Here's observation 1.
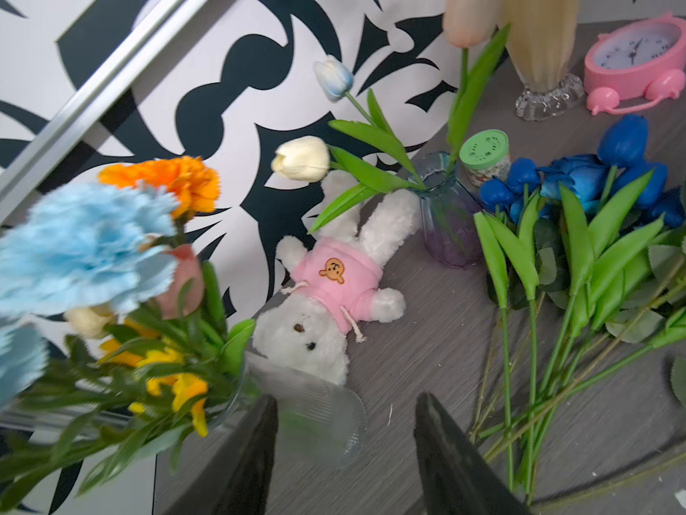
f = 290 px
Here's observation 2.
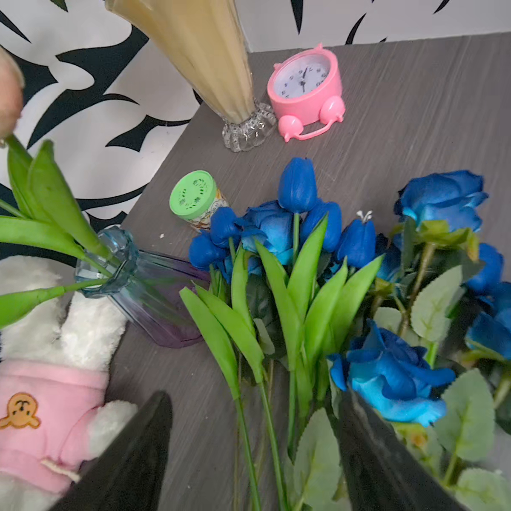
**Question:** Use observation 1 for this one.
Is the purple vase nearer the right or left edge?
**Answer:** right

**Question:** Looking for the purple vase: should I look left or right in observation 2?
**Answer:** left

